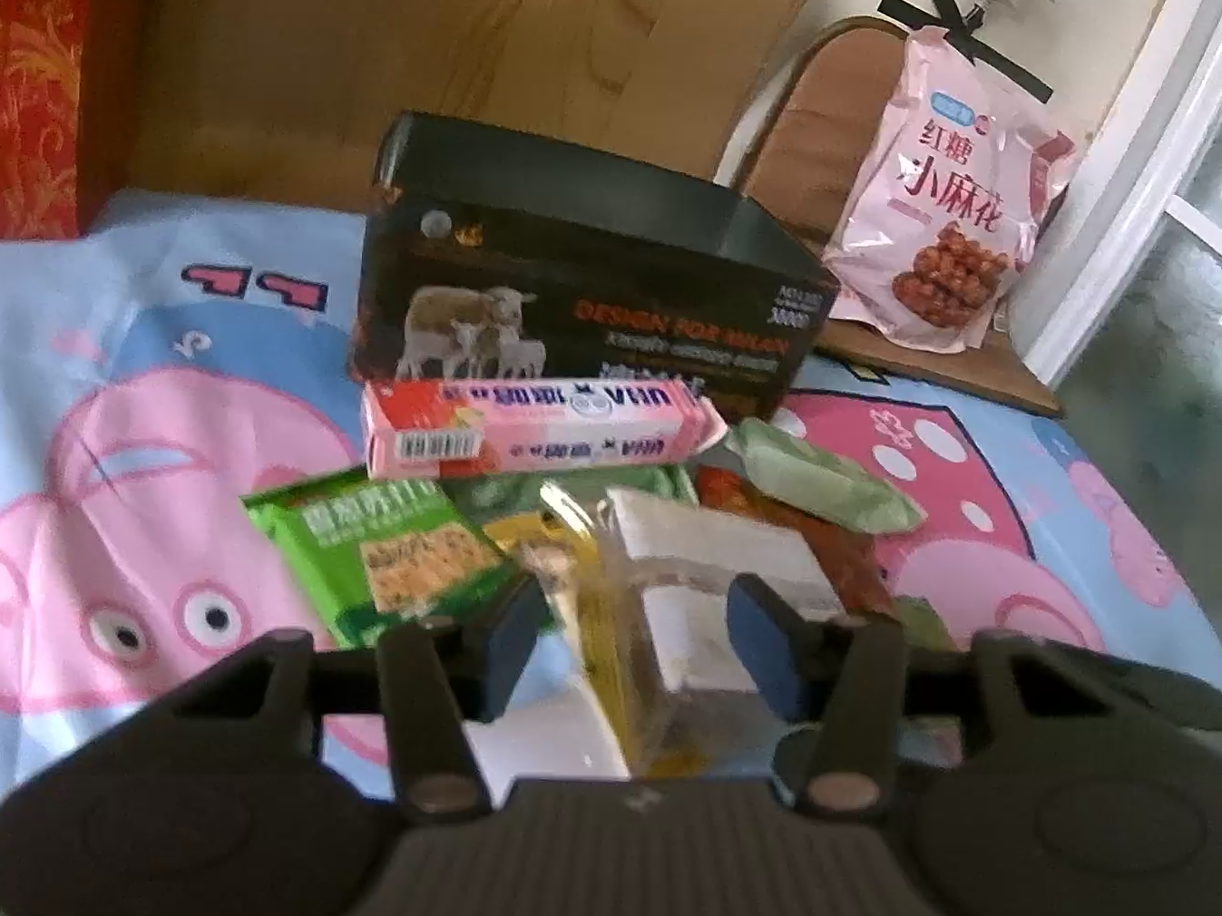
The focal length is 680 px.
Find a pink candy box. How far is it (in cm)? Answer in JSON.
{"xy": [426, 425], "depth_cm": 19.4}
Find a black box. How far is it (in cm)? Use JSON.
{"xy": [603, 266], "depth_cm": 25.0}
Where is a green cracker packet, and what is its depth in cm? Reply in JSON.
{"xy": [381, 556], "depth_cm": 17.7}
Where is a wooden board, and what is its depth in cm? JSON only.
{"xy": [815, 142], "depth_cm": 46.9}
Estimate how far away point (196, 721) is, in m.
0.063
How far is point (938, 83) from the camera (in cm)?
38.7
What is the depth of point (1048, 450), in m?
0.474
